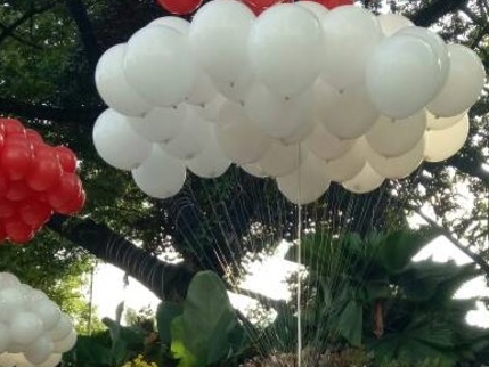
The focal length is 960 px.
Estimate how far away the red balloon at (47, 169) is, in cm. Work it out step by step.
Opposite edges: (52, 147), (40, 193)
Actual size ~ 36.5 cm
Size in pixels = sqrt((52 - 40)**2 + (193 - 147)**2) = 48 px
Depth = focal length * actual size / size in pixels = 960 * 36.5 / 48 = 730.0 cm
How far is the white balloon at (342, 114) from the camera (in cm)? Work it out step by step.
Opposite edges: (316, 111), (375, 111)
Actual size ~ 25.5 cm
Size in pixels = 375 - 316 = 59 px
Depth = focal length * actual size / size in pixels = 960 * 25.5 / 59 = 414.9 cm
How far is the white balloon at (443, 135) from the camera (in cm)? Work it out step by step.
Opposite edges: (442, 118), (442, 162)
Actual size ~ 22.2 cm
Size in pixels = 162 - 118 = 44 px
Depth = focal length * actual size / size in pixels = 960 * 22.2 / 44 = 484.4 cm
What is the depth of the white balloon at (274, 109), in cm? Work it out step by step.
Opposite edges: (244, 111), (313, 111)
Actual size ~ 29.1 cm
Size in pixels = 313 - 244 = 69 px
Depth = focal length * actual size / size in pixels = 960 * 29.1 / 69 = 404.9 cm
